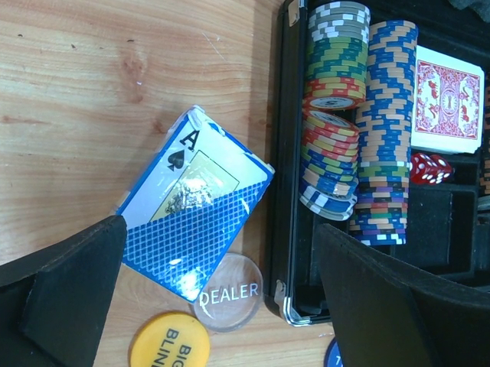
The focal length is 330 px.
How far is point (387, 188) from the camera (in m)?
0.208
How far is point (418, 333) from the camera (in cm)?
7.1
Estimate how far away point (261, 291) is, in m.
0.219
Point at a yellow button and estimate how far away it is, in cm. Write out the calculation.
Location: (171, 344)
Endpoints: (134, 339), (209, 339)
Size in pixels = 209 - 134 = 75 px
Actual size ~ 4.6 cm
Distance = focal length * actual size / size in pixels = 330 * 4.6 / 75 = 20.2 cm
